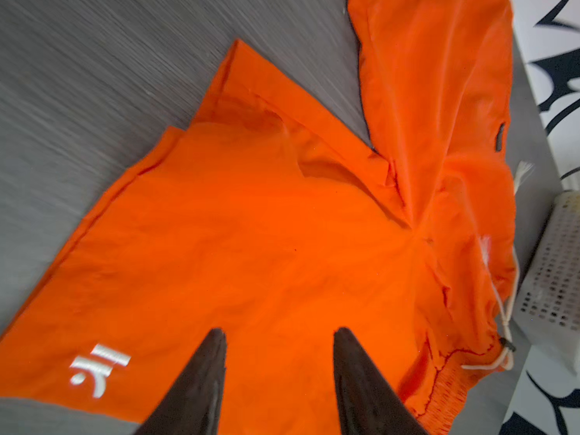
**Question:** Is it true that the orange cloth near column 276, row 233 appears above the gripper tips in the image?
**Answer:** Yes

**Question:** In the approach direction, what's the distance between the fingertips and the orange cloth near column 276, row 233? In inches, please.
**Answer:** 5.1 in

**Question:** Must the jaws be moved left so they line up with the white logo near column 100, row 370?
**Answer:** Yes

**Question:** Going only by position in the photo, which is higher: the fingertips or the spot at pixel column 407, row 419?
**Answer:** The fingertips

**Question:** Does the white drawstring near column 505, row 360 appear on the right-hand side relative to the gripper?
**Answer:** Yes

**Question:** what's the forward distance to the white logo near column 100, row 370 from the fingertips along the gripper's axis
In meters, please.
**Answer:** 0.048 m

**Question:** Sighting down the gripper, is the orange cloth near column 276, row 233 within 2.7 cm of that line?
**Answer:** No

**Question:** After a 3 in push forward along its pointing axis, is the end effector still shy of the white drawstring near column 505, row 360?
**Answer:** Yes

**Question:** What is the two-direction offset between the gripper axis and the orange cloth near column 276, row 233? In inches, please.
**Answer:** 0.1 in right, 1.7 in down

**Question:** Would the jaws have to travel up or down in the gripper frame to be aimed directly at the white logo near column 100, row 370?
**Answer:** Down

